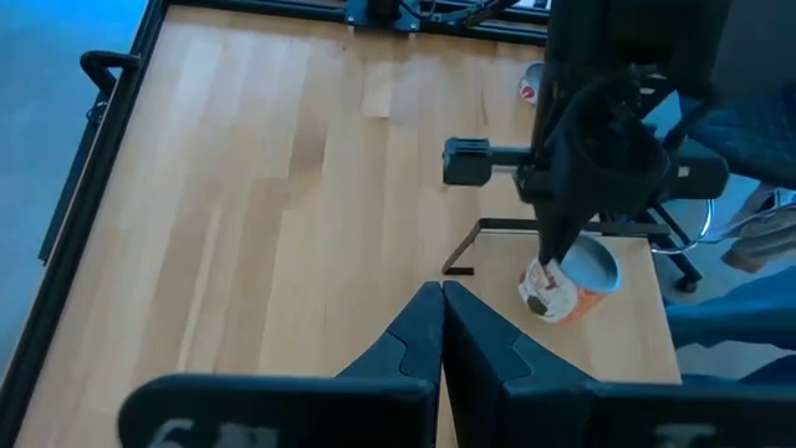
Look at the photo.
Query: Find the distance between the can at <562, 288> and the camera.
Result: 0.340 m.
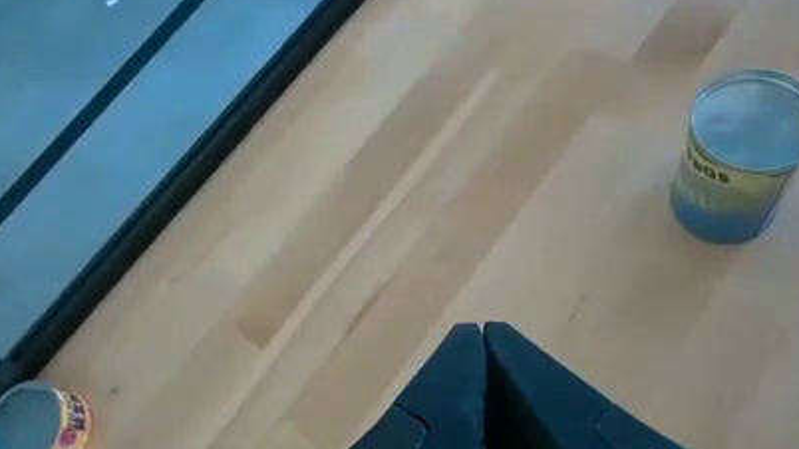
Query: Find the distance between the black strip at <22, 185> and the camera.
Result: 1.793 m.
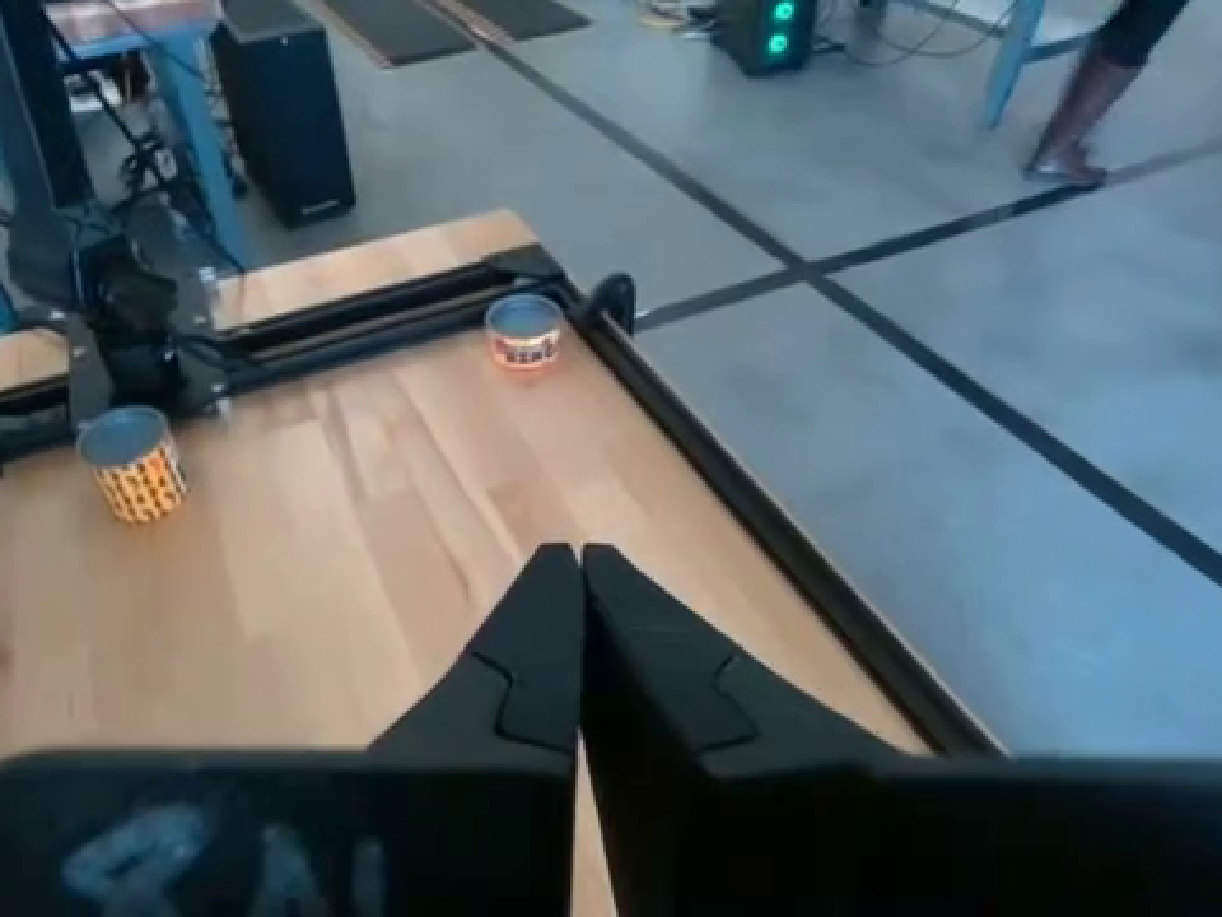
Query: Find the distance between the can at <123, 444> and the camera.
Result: 0.586 m.
